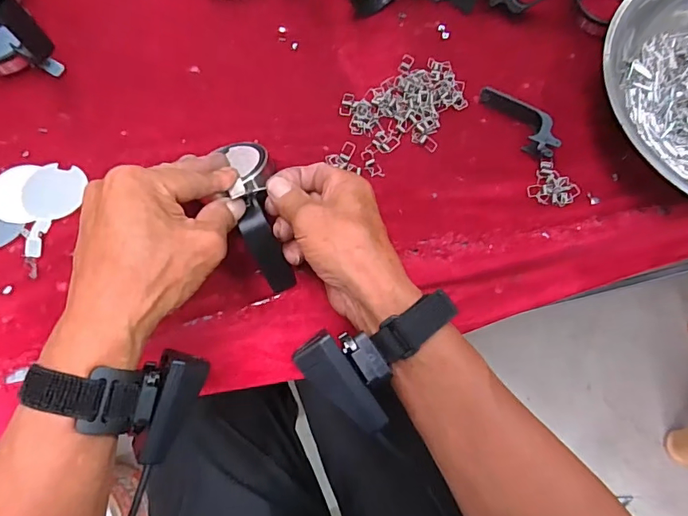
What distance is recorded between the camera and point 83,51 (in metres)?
0.46

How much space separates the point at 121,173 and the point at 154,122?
0.17 m

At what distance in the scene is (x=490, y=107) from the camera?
1.380ft

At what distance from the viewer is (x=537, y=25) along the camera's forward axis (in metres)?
0.45

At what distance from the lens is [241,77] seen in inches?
17.43

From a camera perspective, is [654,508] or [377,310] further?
[654,508]

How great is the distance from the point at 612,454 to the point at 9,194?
38.77 inches

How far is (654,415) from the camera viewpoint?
82.9cm

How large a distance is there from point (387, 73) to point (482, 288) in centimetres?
22.0

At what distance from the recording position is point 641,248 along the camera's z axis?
0.40 m

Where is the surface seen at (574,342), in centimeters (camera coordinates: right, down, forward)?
(45.3, 16.6, 88.1)

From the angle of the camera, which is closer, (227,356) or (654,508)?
(227,356)

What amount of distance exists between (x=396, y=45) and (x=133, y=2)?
270mm

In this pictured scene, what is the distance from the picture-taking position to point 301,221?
31.3 centimetres

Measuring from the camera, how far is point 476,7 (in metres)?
0.45

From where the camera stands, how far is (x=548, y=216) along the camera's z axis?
391mm

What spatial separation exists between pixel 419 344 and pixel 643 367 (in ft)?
2.55

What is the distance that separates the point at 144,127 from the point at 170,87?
0.05 meters

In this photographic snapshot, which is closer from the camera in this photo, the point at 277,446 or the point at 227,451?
the point at 227,451

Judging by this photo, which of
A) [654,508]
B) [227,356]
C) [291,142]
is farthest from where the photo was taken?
[654,508]

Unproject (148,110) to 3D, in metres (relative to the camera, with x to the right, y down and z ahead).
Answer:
(-0.179, -0.136, 0.436)

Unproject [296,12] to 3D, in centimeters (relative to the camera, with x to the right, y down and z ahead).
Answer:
(-4.6, -24.6, 46.5)

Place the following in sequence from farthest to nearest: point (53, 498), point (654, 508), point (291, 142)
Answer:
point (654, 508) → point (291, 142) → point (53, 498)
